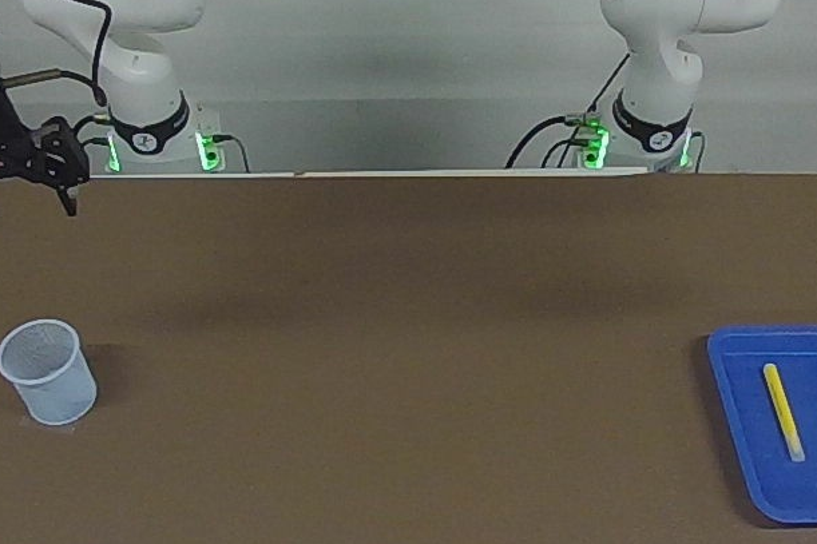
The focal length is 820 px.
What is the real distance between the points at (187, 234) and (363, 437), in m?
0.41
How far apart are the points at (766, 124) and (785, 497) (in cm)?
136.0
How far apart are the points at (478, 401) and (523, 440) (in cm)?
7.4
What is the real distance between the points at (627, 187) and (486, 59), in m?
0.74
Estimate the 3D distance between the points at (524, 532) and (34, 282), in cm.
72.9
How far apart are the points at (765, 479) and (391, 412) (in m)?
0.45
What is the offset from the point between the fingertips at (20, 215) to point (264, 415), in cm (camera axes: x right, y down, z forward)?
18.9, 21.0, 23.0
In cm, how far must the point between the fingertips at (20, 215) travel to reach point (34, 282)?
37.1
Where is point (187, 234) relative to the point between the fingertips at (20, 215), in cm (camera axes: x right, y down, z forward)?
5.0, -3.1, 39.7
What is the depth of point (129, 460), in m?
0.97
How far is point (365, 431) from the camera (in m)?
0.99
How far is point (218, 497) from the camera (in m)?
0.94
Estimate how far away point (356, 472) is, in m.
0.96
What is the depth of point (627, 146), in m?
1.35
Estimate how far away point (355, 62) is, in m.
1.83
